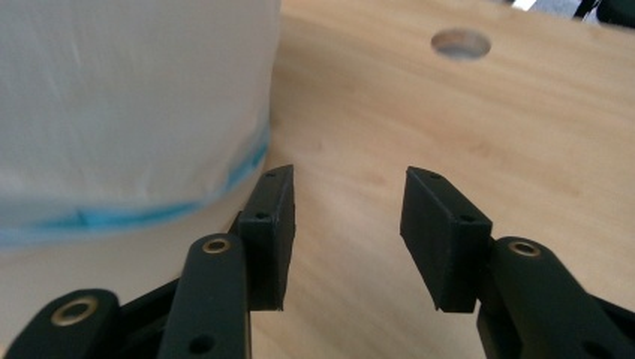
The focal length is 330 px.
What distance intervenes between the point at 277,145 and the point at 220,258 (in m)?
0.17

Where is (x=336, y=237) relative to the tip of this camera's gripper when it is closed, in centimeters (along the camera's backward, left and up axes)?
(-7.6, -0.2, -2.7)

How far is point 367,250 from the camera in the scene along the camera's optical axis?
0.18 m

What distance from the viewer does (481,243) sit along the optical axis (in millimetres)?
71

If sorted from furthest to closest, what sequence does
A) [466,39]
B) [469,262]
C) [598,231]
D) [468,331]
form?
1. [466,39]
2. [598,231]
3. [468,331]
4. [469,262]

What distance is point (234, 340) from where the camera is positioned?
4.6 cm

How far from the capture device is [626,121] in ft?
0.71

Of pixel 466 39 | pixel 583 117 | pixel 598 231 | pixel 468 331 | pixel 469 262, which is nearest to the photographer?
pixel 469 262

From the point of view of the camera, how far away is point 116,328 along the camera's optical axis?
5.6 centimetres

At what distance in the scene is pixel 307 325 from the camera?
0.530 ft

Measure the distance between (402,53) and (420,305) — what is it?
213 millimetres

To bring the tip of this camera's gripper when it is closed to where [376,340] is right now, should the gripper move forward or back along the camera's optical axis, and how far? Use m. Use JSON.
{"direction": "forward", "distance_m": 0.042}

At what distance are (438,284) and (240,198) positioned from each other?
0.14 metres

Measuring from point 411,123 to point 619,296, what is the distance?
146 millimetres

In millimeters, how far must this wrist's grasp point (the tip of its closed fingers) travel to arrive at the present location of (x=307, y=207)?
91

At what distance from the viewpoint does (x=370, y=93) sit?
0.26 m

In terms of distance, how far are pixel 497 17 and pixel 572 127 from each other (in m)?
0.15

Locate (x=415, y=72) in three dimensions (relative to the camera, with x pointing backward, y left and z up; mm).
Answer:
(-266, -81, 87)

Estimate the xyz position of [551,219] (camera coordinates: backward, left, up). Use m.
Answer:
(-0.181, -0.132, -0.022)

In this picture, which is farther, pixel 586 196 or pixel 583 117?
pixel 583 117

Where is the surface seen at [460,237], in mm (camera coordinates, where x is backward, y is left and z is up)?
(-71, -31, -13)

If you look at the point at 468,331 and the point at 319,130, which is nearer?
the point at 468,331

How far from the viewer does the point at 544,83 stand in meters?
0.24

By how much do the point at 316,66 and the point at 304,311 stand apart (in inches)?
8.02

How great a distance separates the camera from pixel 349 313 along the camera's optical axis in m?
0.16

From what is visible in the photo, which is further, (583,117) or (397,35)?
(397,35)

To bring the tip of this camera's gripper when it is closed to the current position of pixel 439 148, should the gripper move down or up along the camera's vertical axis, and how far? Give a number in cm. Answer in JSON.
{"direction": "up", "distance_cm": 2.7}
